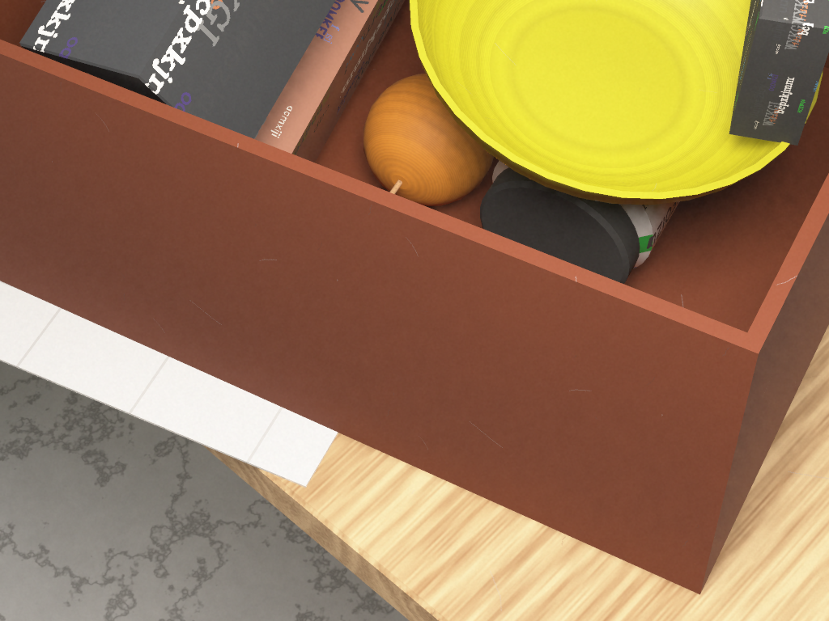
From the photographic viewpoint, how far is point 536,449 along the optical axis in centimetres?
62.6

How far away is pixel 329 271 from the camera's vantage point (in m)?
0.602

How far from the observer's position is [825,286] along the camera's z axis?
0.637 meters

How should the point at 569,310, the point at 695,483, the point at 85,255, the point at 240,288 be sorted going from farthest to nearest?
the point at 85,255
the point at 240,288
the point at 695,483
the point at 569,310

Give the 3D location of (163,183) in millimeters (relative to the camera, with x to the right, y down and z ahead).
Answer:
(-95, -48, 614)

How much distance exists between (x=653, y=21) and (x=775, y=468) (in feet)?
0.660

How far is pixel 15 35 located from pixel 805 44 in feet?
1.253

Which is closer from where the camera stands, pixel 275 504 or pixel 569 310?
pixel 569 310

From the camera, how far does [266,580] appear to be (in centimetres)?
138.2

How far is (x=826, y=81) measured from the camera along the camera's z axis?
806mm

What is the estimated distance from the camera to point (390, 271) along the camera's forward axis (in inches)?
22.90

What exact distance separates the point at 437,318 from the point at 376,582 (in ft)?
0.466

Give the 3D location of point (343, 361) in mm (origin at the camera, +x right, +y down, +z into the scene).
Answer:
(-28, 20, 650)

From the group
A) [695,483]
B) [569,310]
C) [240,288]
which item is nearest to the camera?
[569,310]

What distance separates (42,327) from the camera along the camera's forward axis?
73.8 cm

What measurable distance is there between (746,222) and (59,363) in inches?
12.57

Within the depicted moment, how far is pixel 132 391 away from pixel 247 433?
0.057m

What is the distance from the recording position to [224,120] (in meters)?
0.623

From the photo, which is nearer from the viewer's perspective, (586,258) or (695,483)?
(695,483)

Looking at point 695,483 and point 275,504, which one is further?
point 275,504

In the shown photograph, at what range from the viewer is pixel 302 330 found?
647 millimetres

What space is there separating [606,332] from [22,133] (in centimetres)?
24.9

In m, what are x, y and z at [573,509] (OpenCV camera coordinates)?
(0.063, 0.079, 0.648)
